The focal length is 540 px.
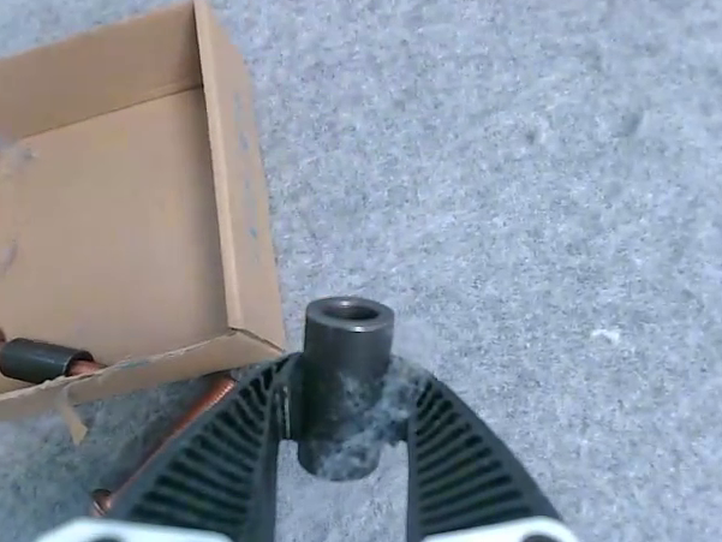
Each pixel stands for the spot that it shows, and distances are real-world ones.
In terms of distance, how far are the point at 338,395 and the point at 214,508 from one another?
0.106 feet

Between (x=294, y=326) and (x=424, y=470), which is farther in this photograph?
(x=294, y=326)

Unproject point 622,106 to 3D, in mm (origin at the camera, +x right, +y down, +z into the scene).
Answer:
(116, -73, 237)

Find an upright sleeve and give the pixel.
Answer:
(350, 331)

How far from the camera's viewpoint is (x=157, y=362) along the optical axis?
195 mm

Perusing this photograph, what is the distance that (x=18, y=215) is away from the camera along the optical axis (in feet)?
0.928

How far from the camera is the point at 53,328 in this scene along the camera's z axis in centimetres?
25.7

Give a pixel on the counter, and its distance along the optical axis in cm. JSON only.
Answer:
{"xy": [553, 158], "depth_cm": 23.6}

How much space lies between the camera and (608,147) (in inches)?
9.16

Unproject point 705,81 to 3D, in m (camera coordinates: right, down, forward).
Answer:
(0.151, -0.083, 0.233)

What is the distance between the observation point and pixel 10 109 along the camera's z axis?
278 mm

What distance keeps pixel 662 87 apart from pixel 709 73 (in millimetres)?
21

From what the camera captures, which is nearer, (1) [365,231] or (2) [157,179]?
(1) [365,231]

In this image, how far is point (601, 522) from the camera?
19.0 centimetres

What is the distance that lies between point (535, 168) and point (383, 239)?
0.241 ft

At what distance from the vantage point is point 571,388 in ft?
0.673

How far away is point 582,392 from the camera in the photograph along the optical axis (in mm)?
204

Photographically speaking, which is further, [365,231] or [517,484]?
[365,231]

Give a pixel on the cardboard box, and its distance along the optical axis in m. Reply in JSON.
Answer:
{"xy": [236, 182], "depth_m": 0.213}

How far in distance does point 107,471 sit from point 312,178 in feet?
0.509
